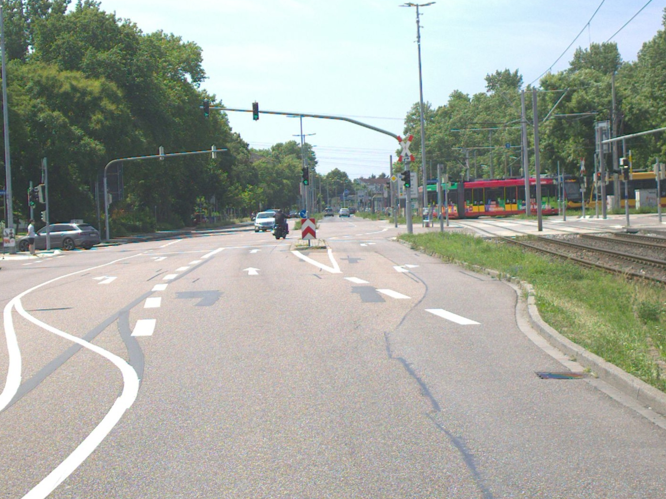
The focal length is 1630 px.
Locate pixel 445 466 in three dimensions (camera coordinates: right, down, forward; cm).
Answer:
(67, 128, 973)

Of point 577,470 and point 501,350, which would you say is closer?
point 577,470

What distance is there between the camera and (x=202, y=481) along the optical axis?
922 centimetres

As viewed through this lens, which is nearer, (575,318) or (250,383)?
(250,383)

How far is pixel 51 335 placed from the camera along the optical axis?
21.0 m

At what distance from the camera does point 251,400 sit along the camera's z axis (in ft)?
43.2

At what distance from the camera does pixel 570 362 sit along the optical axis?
622 inches

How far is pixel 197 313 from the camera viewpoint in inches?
943

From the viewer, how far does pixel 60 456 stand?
10.4 metres

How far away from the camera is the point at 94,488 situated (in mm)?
9098

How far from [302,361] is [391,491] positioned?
25.5 feet

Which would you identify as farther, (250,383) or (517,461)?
(250,383)

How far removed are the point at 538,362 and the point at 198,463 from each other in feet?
21.6

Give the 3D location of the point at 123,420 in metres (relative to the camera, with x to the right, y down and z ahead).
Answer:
(-1.55, 1.26, 12.07)

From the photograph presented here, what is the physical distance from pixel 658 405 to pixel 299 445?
3136 millimetres

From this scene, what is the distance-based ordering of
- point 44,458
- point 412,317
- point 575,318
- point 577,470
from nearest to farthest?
point 577,470
point 44,458
point 575,318
point 412,317

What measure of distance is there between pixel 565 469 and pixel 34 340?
38.4 ft

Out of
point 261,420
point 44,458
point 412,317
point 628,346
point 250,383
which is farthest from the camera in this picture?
point 412,317

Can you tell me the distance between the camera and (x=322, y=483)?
9.25 meters

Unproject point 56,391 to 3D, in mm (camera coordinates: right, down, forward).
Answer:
(-2388, 1225, 14074)

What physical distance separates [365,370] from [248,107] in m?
61.0

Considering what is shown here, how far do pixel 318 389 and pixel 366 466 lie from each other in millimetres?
4268

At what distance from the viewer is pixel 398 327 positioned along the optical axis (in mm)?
20576
